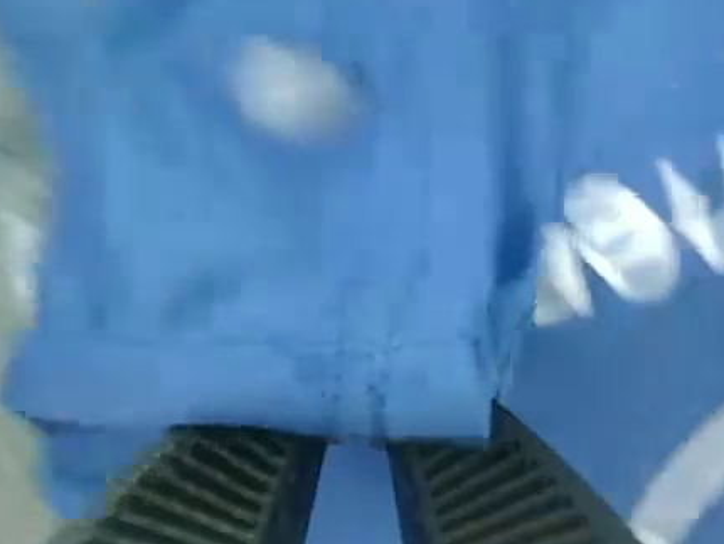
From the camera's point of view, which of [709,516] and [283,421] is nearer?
[283,421]

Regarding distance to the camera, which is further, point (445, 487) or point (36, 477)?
point (36, 477)

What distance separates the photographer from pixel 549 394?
138 millimetres

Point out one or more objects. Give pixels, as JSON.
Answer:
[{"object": "shirt", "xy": [371, 140]}]

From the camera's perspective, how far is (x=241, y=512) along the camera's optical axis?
9.3cm

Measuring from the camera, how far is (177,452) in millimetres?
103

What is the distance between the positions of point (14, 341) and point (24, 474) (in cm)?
3.3

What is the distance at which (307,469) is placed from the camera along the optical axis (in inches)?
4.53

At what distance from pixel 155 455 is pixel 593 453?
0.081 m

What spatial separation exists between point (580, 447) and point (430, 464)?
0.050 meters

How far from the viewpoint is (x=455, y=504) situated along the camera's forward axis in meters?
0.095

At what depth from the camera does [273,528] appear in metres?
0.095

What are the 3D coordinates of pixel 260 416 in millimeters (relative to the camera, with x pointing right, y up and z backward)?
(-14, -21, -112)

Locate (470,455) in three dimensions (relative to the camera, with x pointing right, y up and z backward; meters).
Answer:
(0.015, -0.025, -0.104)

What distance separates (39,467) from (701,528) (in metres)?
0.134

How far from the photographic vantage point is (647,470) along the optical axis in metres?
0.142

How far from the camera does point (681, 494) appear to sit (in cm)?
14.3
